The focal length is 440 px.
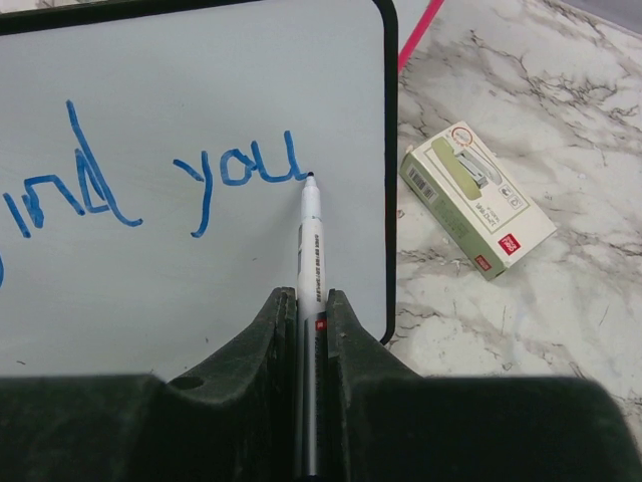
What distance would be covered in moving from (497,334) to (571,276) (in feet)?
0.268

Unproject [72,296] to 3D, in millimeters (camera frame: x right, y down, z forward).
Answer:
(-115, 26, 202)

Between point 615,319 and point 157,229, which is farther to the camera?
point 615,319

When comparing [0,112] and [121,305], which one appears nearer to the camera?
[0,112]

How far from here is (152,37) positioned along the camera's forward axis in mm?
151

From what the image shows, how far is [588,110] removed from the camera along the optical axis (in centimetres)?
39.1

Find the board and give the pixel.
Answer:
(131, 291)

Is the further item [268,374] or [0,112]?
[0,112]

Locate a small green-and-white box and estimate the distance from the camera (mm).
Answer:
(475, 198), 313 mm

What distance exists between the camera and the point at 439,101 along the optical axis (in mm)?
379

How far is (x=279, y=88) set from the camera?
169 mm

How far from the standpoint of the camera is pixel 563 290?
0.333 meters

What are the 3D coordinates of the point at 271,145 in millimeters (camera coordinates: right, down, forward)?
(-20, -40, 181)

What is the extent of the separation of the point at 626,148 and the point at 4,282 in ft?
1.526

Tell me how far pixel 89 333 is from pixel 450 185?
0.810 feet

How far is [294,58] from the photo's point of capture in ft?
0.538

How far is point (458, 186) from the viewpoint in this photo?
315 millimetres

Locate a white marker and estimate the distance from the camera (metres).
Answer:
(311, 241), 0.159 metres

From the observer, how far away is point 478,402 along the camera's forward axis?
0.121ft

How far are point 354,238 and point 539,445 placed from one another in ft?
0.618
